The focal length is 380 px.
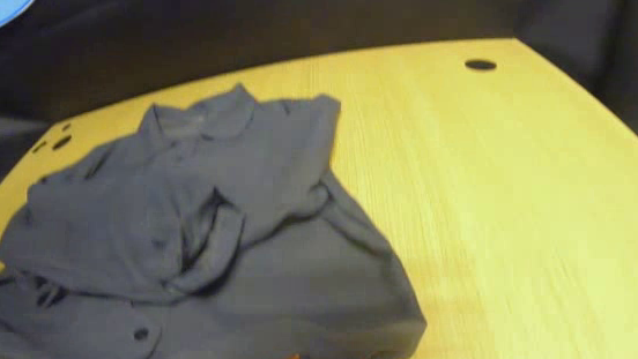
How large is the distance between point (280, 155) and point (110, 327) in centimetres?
26.2

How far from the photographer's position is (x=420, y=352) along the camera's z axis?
0.693ft

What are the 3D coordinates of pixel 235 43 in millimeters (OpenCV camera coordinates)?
(-151, -286, 631)

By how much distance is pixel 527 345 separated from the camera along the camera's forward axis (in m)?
0.195

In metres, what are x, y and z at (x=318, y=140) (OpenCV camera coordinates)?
(-0.001, -0.048, 0.401)

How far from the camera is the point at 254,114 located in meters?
0.493

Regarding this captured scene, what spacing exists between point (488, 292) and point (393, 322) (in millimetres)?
75

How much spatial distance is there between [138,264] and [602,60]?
86.1cm

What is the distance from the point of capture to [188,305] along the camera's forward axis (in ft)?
0.852

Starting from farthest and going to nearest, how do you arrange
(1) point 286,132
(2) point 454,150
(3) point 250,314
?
1. (1) point 286,132
2. (2) point 454,150
3. (3) point 250,314

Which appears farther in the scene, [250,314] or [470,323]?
[250,314]

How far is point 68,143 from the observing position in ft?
2.122

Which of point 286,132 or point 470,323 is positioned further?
point 286,132

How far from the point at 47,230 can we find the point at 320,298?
0.293 meters

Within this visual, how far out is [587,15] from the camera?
1.666 feet

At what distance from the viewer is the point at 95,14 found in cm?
52.5

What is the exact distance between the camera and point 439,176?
1.131 ft

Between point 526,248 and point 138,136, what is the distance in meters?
0.556

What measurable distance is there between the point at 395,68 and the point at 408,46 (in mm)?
109

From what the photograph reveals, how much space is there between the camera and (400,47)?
64.2 centimetres

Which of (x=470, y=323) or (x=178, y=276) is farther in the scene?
(x=178, y=276)

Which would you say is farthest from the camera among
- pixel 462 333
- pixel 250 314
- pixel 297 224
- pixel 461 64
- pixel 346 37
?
pixel 346 37

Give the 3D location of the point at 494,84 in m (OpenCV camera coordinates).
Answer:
(0.249, -0.157, 0.475)
